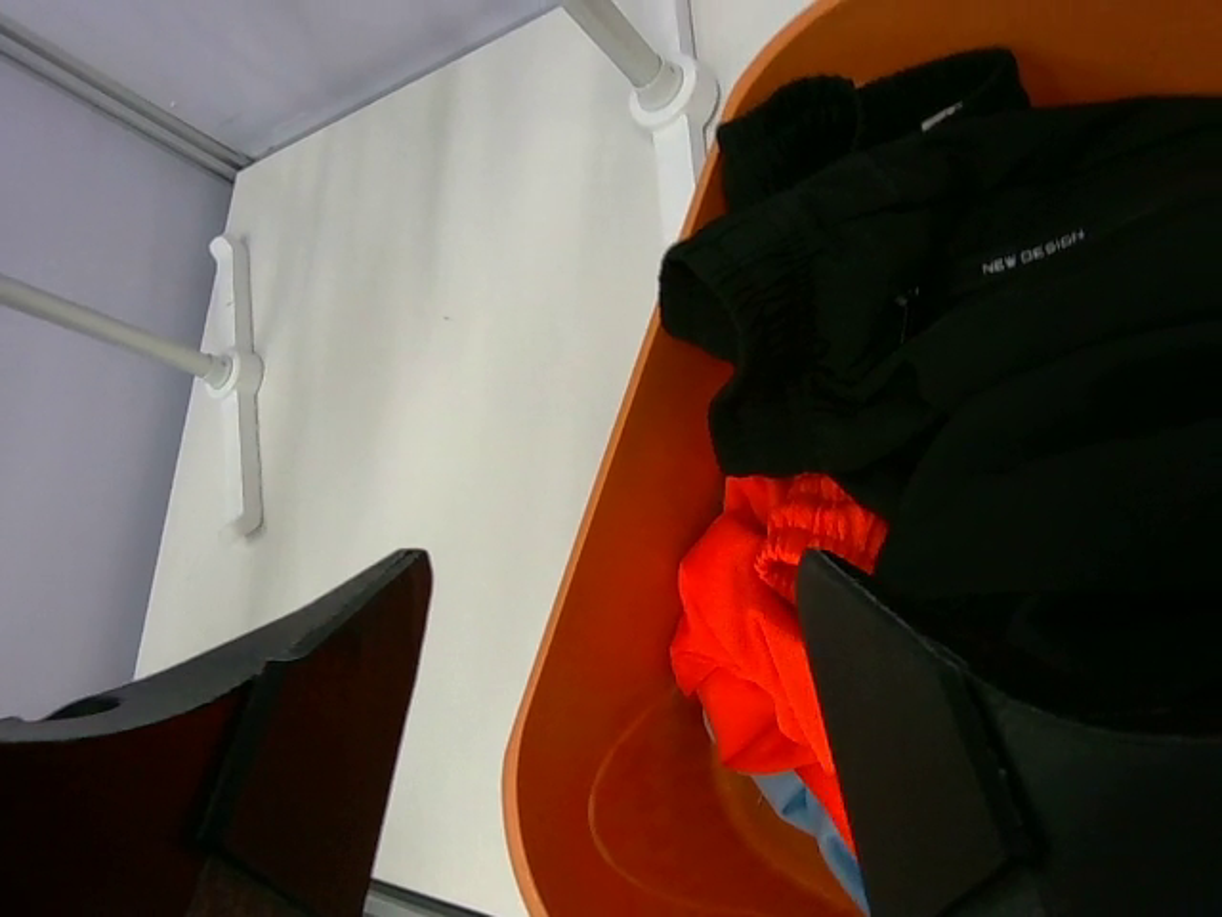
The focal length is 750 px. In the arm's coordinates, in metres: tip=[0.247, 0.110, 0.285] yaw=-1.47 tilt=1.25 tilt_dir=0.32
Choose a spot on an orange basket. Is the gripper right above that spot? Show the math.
Orange basket: pixel (625, 822)
Spot straight below the gripper: (924, 648)
Offset right in the image ≈ -0.103 m
Offset up in the image ≈ -0.072 m
Image right, in the arm's axes = (cos(yaw), sin(yaw)) = (cos(-1.47), sin(-1.47)) = (0.101, -0.995)
Image up, in the arm's axes = (-sin(yaw), cos(yaw)) = (0.995, 0.101)
Move = offset right * image right + offset up * image up = -0.103 * (0.101, -0.995) + (-0.072) * (0.995, 0.101) = (-0.082, 0.095) m
New position = tip + move = (0.247, 0.110) + (-0.082, 0.095) = (0.165, 0.205) m
Length of the move = sqrt((-0.082)^2 + 0.095^2) = 0.125 m
Lined up (within 0.02 m)? 0.125 >= 0.02, so no
